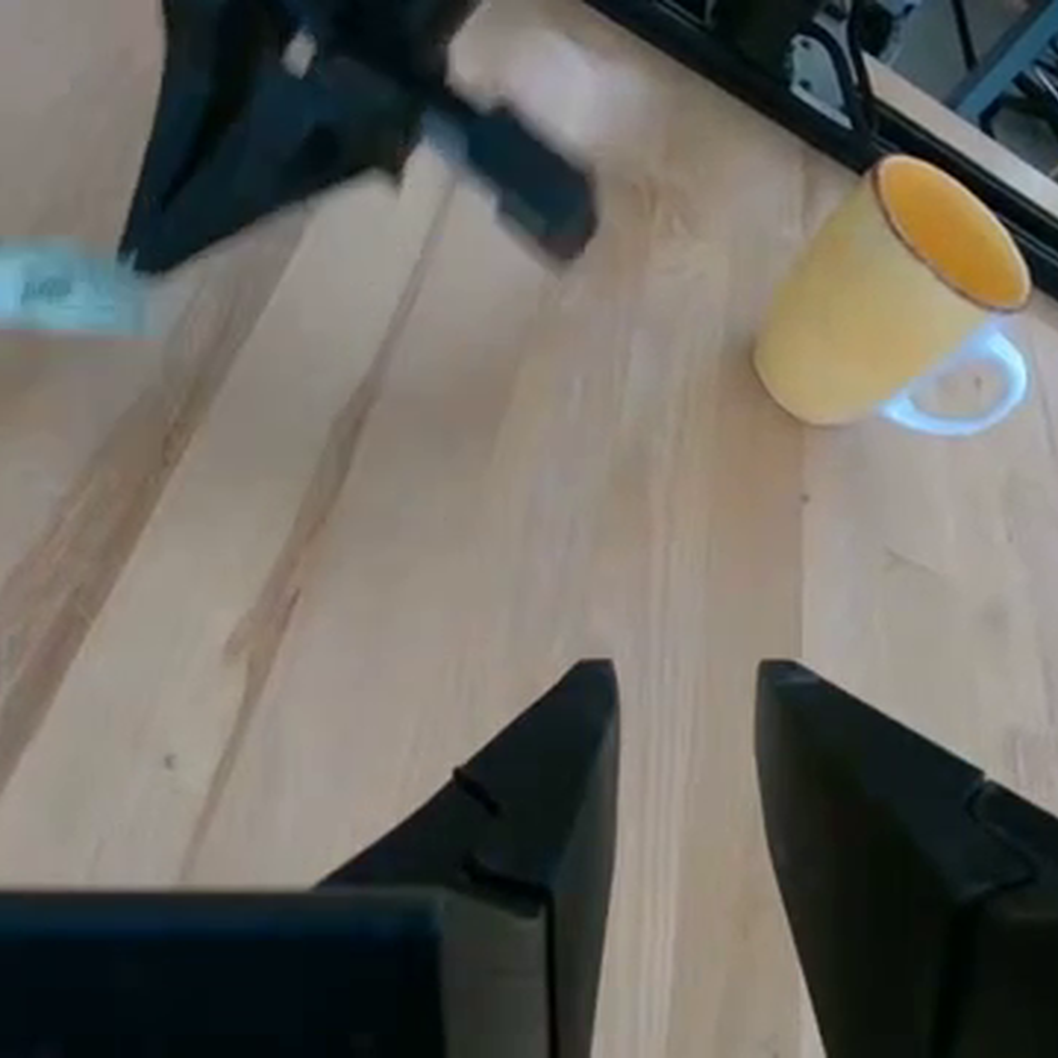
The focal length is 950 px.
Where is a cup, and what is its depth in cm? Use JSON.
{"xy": [900, 292], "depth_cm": 37.8}
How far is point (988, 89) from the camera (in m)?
2.436
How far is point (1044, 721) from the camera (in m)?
0.425
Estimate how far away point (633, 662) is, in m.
0.333
